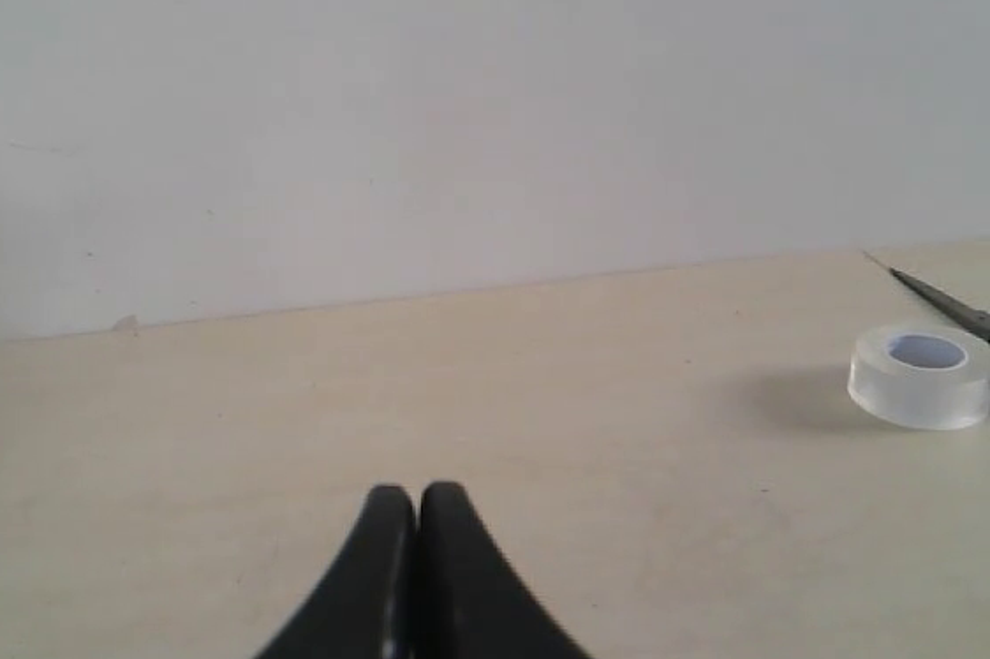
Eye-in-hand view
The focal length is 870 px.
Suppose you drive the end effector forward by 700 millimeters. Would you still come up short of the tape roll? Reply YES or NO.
NO.
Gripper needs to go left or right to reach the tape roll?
Right.
